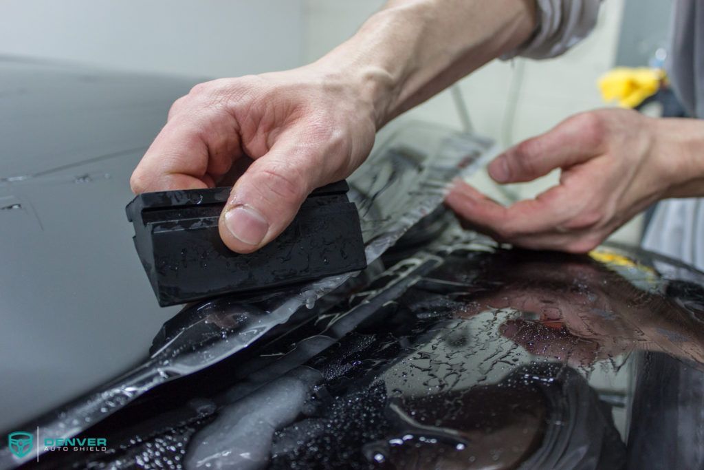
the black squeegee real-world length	11 cm
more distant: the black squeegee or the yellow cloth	the yellow cloth
